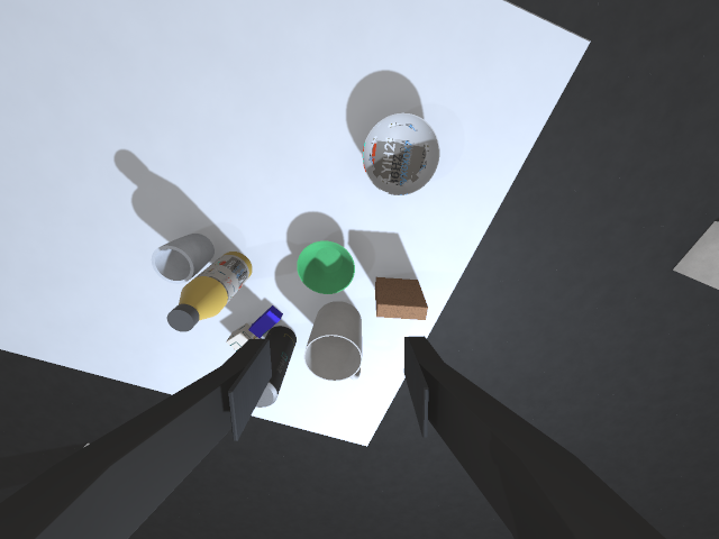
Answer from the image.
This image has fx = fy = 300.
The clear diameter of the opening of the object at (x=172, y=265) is 0.048 m.
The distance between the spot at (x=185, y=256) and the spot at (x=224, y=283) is 0.066 m.
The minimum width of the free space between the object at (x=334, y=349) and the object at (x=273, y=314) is 0.056 m.
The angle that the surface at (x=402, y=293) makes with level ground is 90 degrees.
